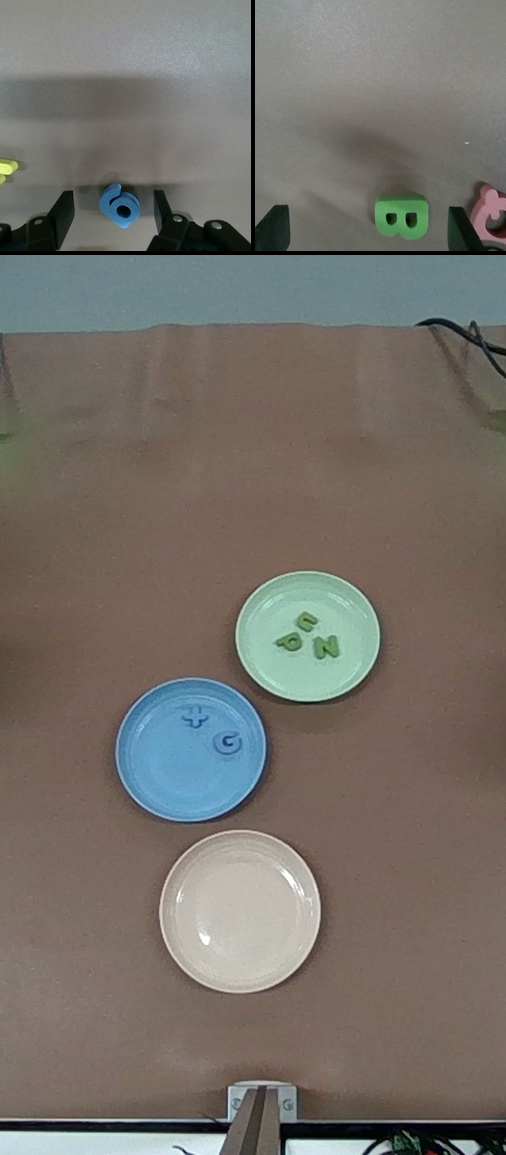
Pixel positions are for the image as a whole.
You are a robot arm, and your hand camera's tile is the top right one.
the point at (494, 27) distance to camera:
16.1 cm
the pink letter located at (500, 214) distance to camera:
17.8 cm
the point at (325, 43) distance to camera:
16.5 cm
